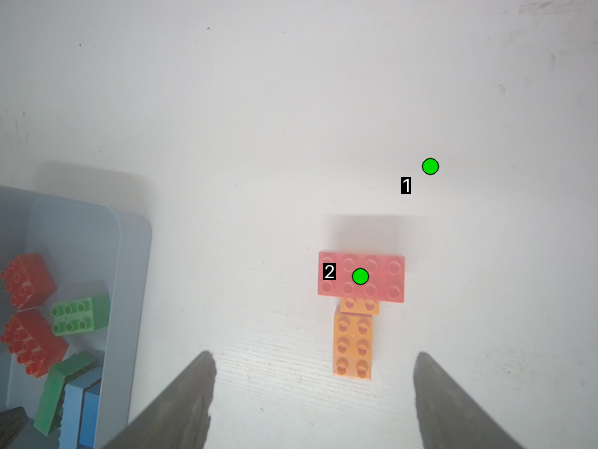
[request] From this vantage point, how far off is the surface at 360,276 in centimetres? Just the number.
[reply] 18.5
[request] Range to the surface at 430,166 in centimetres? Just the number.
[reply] 21.2
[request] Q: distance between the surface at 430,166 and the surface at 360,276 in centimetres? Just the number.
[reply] 11.0
